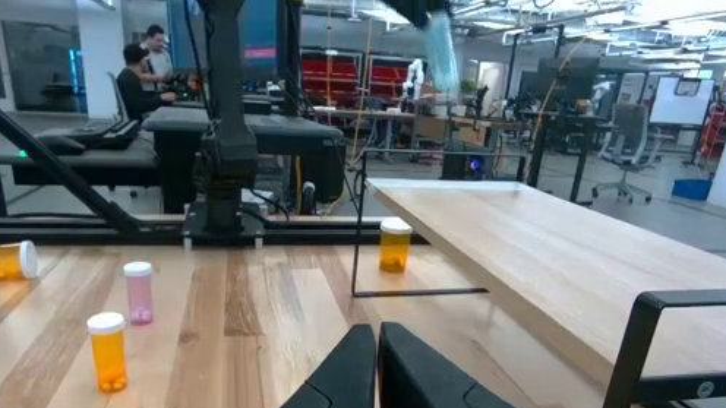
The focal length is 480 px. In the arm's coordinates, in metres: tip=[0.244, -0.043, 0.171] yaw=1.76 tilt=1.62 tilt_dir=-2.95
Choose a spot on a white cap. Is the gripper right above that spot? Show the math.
White cap: at (107, 323)
Where the gripper would land: below the picture
Error right in the picture: about -0.180 m
Error up in the picture: about 0.236 m
Picture right, in the arm's axes = (cos(yaw), sin(yaw)) = (cos(1.76), sin(1.76)) = (-0.188, 0.982)
Picture up, in the arm's axes = (-sin(yaw), cos(yaw)) = (-0.982, -0.188)
Move = error right * picture right + error up * picture up = -0.180 * (-0.188, 0.982) + 0.236 * (-0.982, -0.188) = (-0.198, -0.221) m
New position = tip + move = (0.244, -0.043) + (-0.198, -0.221) = (0.046, -0.264) m
Length of the move = sqrt((-0.198)^2 + (-0.221)^2) = 0.297 m
Lined up (within 0.02 m)? 0.297 >= 0.02, so no
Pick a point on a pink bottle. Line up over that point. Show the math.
Pink bottle: at (136, 268)
Where the gripper would land: below the picture
Error right in the picture: about -0.201 m
Error up in the picture: about 0.350 m
Picture right, in the arm's axes = (cos(yaw), sin(yaw)) = (cos(1.76), sin(1.76)) = (-0.188, 0.982)
Picture up, in the arm's axes = (-sin(yaw), cos(yaw)) = (-0.982, -0.188)
Move = error right * picture right + error up * picture up = -0.201 * (-0.188, 0.982) + 0.350 * (-0.982, -0.188) = (-0.306, -0.263) m
New position = tip + move = (0.244, -0.043) + (-0.306, -0.263) = (-0.062, -0.306) m
Length of the move = sqrt((-0.306)^2 + (-0.263)^2) = 0.403 m
Lined up already (within 0.02 m)? 0.403 >= 0.02, so no
